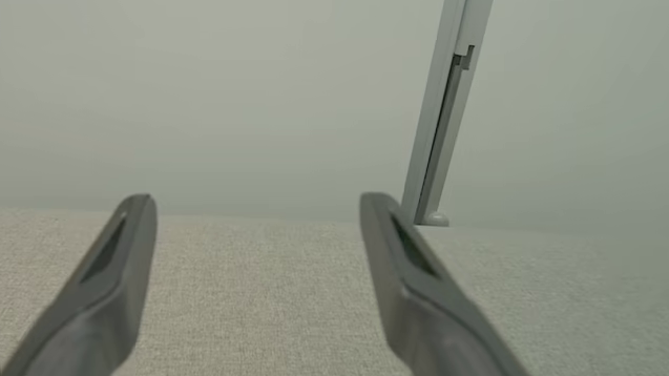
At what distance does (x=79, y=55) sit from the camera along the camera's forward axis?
612 millimetres

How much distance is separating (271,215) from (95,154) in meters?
0.268

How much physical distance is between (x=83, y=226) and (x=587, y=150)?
2.413 ft

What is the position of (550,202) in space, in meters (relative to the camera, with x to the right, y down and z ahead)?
(0.340, 0.021, 0.874)

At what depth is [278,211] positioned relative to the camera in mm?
777

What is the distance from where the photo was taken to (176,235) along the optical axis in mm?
420

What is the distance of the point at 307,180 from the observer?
0.764 meters

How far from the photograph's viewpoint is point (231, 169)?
73.0cm

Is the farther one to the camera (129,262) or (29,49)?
(29,49)

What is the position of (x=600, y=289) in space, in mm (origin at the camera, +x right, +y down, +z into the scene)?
(205, 78, 438)

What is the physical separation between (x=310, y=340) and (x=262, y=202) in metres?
0.456

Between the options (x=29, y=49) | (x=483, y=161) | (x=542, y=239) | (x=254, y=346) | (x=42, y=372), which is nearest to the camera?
(x=42, y=372)

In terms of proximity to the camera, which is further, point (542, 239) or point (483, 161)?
point (483, 161)

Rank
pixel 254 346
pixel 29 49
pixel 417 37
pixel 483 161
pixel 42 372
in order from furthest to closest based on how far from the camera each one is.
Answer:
pixel 483 161, pixel 417 37, pixel 29 49, pixel 254 346, pixel 42 372

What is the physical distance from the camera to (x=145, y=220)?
92mm

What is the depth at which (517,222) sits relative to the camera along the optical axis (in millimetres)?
875

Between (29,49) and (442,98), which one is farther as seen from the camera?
(442,98)

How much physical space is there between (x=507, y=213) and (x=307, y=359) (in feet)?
2.088

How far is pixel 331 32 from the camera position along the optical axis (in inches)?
26.40

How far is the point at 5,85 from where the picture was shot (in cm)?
60.9

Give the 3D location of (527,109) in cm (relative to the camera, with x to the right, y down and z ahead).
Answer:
(28.1, -11.6, 79.0)

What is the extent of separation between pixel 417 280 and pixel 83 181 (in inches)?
27.97

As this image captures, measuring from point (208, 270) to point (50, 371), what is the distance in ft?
1.049
